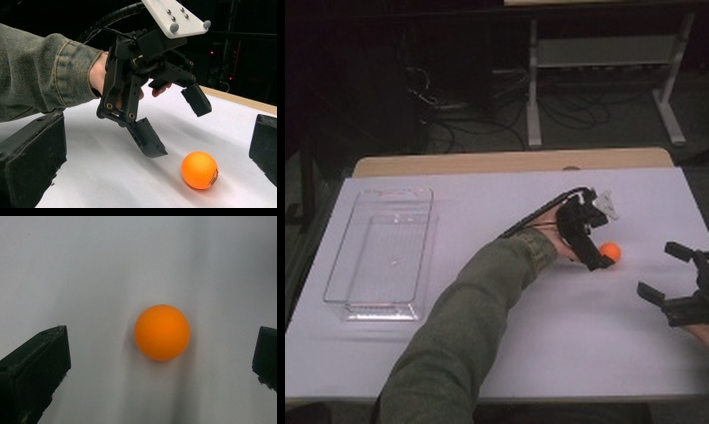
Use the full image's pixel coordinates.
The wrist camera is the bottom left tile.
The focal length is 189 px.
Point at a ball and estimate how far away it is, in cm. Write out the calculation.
Location: (162, 332)
Endpoints: (134, 333), (191, 333)
Span in pixels = 191 - 134 = 57 px
True span: about 3.9 cm
Depth = focal length * true span / span in pixels = 189 * 3.9 / 57 = 12.9 cm
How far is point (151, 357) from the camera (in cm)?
12.8
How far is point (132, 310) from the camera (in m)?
0.168
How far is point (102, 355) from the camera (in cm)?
15.5
